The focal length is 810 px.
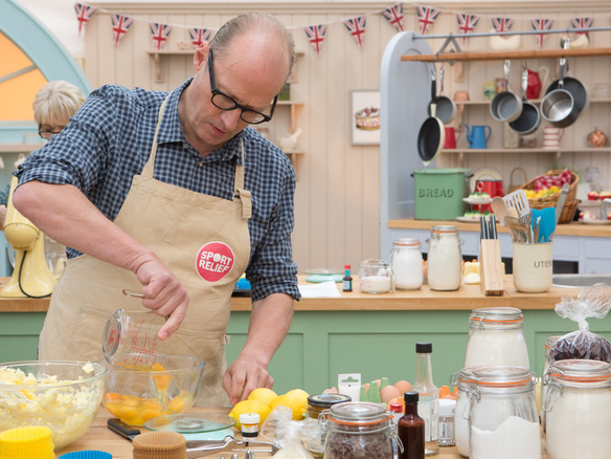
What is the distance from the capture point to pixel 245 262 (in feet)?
6.17

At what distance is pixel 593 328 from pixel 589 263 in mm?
1923

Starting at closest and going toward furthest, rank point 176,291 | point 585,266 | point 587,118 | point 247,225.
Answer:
point 176,291 → point 247,225 → point 585,266 → point 587,118

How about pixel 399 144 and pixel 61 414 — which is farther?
pixel 399 144

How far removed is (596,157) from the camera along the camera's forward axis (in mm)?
7207

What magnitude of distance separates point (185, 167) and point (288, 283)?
40 centimetres

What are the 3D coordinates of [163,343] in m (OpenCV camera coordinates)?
(-0.29, 0.23, 1.66)

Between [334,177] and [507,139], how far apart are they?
159 centimetres

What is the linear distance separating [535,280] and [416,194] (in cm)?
233

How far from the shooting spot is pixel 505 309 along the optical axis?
1.60m

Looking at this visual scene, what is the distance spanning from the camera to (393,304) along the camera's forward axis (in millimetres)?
3091

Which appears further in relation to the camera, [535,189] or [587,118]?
[587,118]

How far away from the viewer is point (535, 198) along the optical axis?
4.80 metres

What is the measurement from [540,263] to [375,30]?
15.6ft

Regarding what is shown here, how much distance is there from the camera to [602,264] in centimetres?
483

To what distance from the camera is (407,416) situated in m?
1.29

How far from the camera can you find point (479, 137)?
7.13 meters

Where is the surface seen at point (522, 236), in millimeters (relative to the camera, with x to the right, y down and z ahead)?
(804, 25, 3010)

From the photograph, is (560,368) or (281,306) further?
(281,306)

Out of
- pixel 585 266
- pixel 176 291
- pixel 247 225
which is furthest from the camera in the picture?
pixel 585 266

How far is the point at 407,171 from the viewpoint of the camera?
18.1 feet

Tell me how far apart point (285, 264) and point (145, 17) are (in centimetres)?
588

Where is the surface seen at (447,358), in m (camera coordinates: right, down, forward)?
(0.54, 0.49, 3.09)
